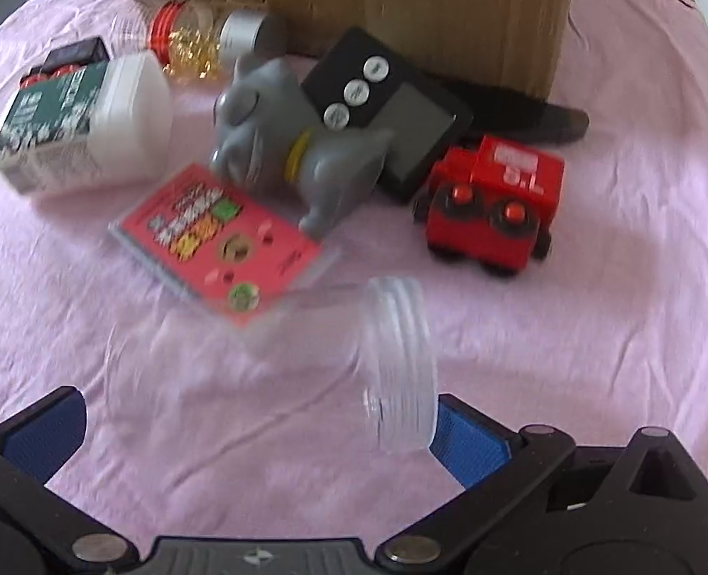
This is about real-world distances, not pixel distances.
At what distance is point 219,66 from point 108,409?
175 millimetres

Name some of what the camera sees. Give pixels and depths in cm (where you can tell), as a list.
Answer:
- white medical bottle (84,127): 19.9 cm
- pink card pack (223,244): 20.3 cm
- clear plastic jar (276,382)
- black timer (383,106): 21.8 cm
- pink sheet (631,354): 18.6 cm
- red toy train (493,205): 18.8 cm

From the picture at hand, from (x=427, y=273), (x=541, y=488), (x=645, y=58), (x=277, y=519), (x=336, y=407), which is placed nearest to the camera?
(x=541, y=488)

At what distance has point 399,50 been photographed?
0.827 feet

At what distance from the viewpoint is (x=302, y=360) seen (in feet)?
0.619

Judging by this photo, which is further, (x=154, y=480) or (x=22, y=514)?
(x=154, y=480)

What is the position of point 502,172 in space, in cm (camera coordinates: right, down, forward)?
(5.8, -4.3, 19.6)

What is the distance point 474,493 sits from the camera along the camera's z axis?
73 millimetres

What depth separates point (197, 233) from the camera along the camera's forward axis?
0.206 m

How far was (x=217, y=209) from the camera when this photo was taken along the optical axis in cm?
21.1

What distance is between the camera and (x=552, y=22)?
0.205 metres

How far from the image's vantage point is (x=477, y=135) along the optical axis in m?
0.232

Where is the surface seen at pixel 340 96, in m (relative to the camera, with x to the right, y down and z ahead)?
(-0.004, -0.082, 0.219)

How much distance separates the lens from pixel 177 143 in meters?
0.249

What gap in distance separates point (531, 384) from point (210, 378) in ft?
0.382

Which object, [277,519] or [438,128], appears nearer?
[277,519]

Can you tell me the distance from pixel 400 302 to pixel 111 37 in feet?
0.901

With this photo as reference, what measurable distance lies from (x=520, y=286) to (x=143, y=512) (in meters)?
0.163
